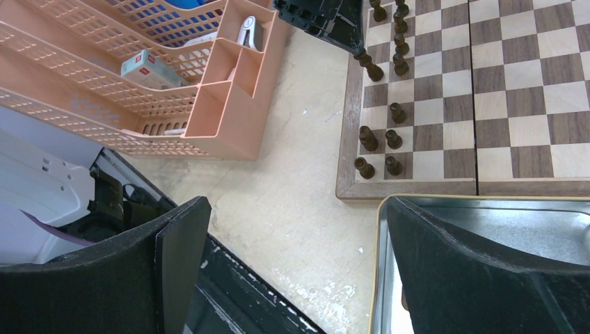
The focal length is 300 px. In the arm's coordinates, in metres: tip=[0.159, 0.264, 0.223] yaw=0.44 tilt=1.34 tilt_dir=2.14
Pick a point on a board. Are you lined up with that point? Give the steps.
Board: at (492, 92)
Where the gripper would land if lowered straight down: (381, 248)
Offset right in the picture: about 0.121 m
Offset up in the picture: about 0.150 m
Picture right, in the arm's axes = (cos(yaw), sin(yaw)) = (cos(0.44), sin(0.44)) = (0.905, 0.426)
Picture up, in the arm's axes = (-sin(yaw), cos(yaw)) = (-0.426, 0.905)
Move = offset right * picture right + offset up * picture up = 0.121 * (0.905, 0.426) + 0.150 * (-0.426, 0.905) = (0.046, 0.187) m
Target = tip + move = (0.159, 0.264) + (0.046, 0.187) = (0.205, 0.451) m
Distance to move = sqrt(0.046^2 + 0.187^2) = 0.193 m
Lined up (within 0.02 m)? 0.193 >= 0.02, so no
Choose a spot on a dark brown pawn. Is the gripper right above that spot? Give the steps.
Dark brown pawn: at (365, 168)
Where the gripper would land if lowered straight down: (381, 248)
Offset right in the picture: about -0.011 m
Offset up in the picture: about 0.085 m
Picture right, in the arm's axes = (cos(yaw), sin(yaw)) = (cos(0.44), sin(0.44)) = (0.905, 0.426)
Picture up, in the arm's axes = (-sin(yaw), cos(yaw)) = (-0.426, 0.905)
Move = offset right * picture right + offset up * picture up = -0.011 * (0.905, 0.426) + 0.085 * (-0.426, 0.905) = (-0.046, 0.072) m
Target = tip + move = (0.159, 0.264) + (-0.046, 0.072) = (0.113, 0.336) m
Distance to move = sqrt((-0.046)^2 + 0.072^2) = 0.085 m
Lined up (within 0.02 m)? 0.085 >= 0.02, so no
